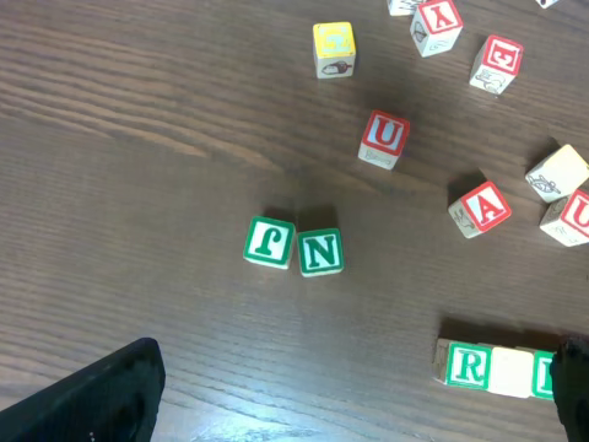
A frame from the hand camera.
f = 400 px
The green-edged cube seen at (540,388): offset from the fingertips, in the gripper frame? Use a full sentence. The hand-frame displacement from the fingertips to the green-edged cube seen at (540,388) is 12.8 cm right, 14.8 cm down and 12.1 cm forward.
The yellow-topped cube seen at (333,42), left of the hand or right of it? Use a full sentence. From the hand's current position, the yellow-topped cube seen at (333,42) is to the left.
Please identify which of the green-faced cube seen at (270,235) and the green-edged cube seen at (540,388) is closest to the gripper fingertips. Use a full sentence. Comparing distances from the fingertips to the green-faced cube seen at (270,235) and to the green-edged cube seen at (540,388), the shorter one belongs to the green-faced cube.
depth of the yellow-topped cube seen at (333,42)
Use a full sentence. The distance from the camera to the yellow-topped cube seen at (333,42) is 30.6 cm.
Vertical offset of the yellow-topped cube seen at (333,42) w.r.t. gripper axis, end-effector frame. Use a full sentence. The up/down offset of the yellow-topped cube seen at (333,42) from the tool axis, in the gripper's own frame, is 6.1 cm up.
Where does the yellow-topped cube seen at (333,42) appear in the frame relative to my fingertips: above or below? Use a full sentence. The yellow-topped cube seen at (333,42) appears above the fingertips in the frame.
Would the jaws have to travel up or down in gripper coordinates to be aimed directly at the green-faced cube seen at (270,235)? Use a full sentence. For pointing at the green-faced cube seen at (270,235), the required vertical shift in the gripper's own frame is down.
